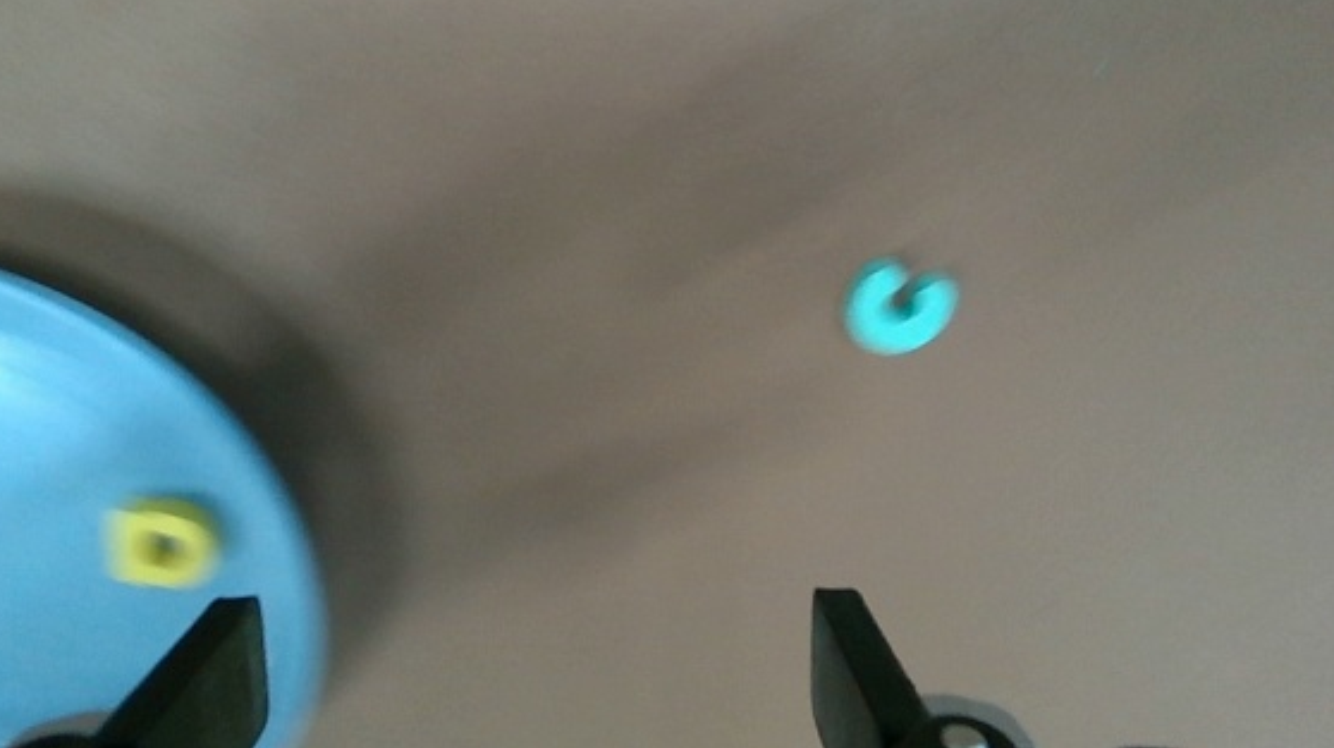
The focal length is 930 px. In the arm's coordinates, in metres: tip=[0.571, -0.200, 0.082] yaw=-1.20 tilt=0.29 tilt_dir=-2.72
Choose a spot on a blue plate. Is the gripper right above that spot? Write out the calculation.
Blue plate: pixel (3, 419)
Spot straight below the gripper: (557, 373)
Error right in the picture ≈ -0.146 m
Error up in the picture ≈ -0.006 m
Picture right, in the arm's axes = (cos(yaw), sin(yaw)) = (cos(-1.20), sin(-1.20)) = (0.362, -0.932)
Picture up, in the arm's axes = (-sin(yaw), cos(yaw)) = (0.932, 0.362)
Move = error right * picture right + error up * picture up = -0.146 * (0.362, -0.932) + (-0.006) * (0.932, 0.362) = (-0.058, 0.134) m
Goal = tip + move = (0.571, -0.200) + (-0.058, 0.134) = (0.513, -0.066) m
Distance to move = sqrt((-0.058)^2 + 0.134^2) = 0.146 m
Lined up (within 0.02 m)? 0.146 >= 0.02, so no
